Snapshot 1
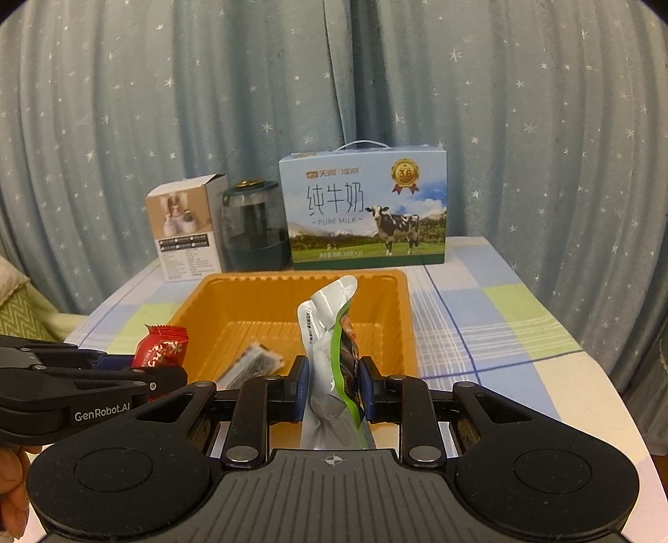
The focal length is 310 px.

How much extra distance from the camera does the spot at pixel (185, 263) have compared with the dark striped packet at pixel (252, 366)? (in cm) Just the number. 24
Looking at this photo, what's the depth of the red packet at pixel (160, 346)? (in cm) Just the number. 19
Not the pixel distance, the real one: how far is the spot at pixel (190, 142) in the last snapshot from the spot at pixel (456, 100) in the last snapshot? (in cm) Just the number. 64
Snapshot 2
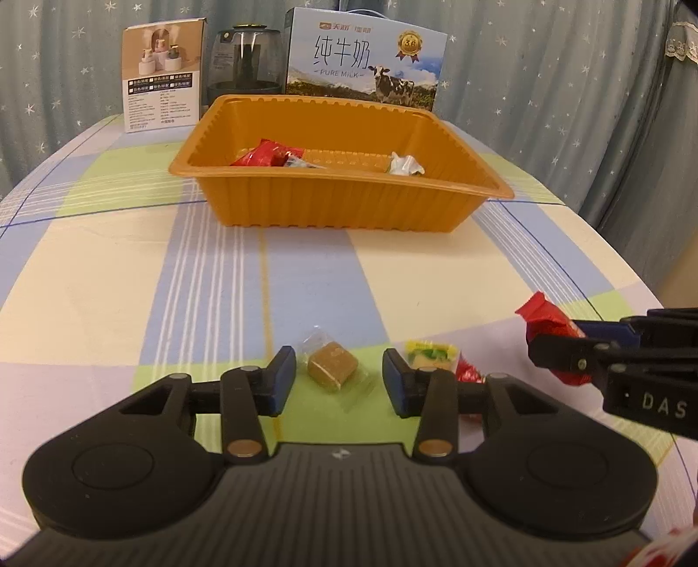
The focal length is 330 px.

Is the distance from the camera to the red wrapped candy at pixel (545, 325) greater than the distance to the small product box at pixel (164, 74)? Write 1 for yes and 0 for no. 0
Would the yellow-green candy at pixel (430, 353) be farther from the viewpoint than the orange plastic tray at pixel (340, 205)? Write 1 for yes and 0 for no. 0
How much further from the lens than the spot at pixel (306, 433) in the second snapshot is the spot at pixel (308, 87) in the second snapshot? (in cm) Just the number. 32
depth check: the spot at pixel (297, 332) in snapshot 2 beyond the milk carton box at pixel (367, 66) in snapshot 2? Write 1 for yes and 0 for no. 0
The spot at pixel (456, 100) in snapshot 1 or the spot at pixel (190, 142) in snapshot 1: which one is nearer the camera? spot at pixel (456, 100) in snapshot 1
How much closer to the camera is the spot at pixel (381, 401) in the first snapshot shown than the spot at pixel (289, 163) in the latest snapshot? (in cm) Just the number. 20
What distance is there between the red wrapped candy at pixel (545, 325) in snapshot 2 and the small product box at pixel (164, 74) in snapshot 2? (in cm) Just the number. 57
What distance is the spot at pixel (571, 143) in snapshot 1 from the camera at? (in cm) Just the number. 60
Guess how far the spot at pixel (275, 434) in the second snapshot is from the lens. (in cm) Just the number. 14
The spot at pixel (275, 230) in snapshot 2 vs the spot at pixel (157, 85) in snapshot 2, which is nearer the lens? spot at pixel (275, 230) in snapshot 2
